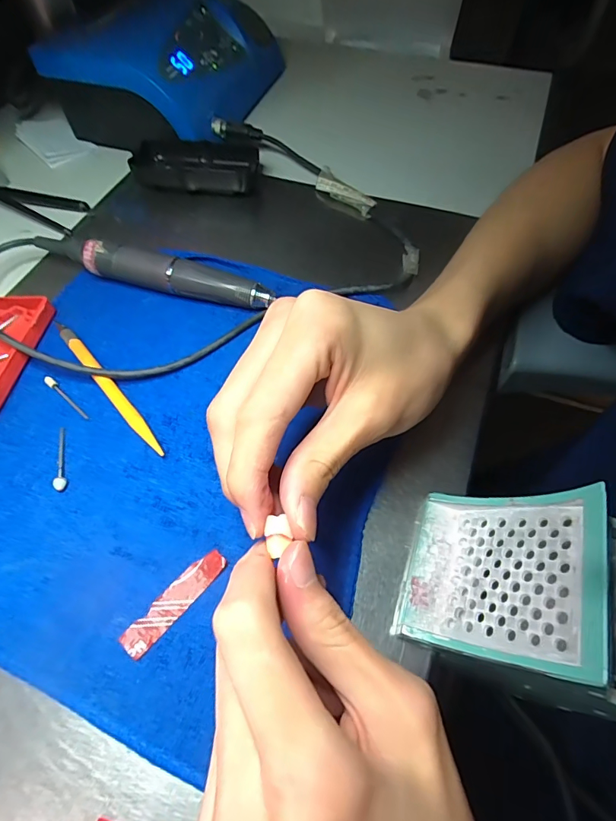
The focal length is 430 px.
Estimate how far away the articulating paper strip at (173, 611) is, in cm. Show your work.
Edges: (221, 554), (125, 652)
Physical size across the view ≈ 6.8 cm
Apparent size = √((221 − 125)² + (652 − 554)²) = 137 px
Depth = focal length × physical size ÷ apparent size = 430 × 6.8 ÷ 137 = 21.3 cm
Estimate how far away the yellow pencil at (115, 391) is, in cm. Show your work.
Edges: (57, 324), (163, 456)
Physical size across the view ≈ 11.0 cm
Apparent size = √((163 − 57)² + (456 − 324)²) = 169 px
Depth = focal length × physical size ÷ apparent size = 430 × 11.0 ÷ 169 = 28.0 cm
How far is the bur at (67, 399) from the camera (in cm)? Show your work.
Edges: (44, 377), (89, 418)
Physical size across the view ≈ 3.9 cm
Apparent size = √((89 − 44)² + (418 − 377)²) = 61 px
Depth = focal length × physical size ÷ apparent size = 430 × 3.9 ÷ 61 = 27.5 cm
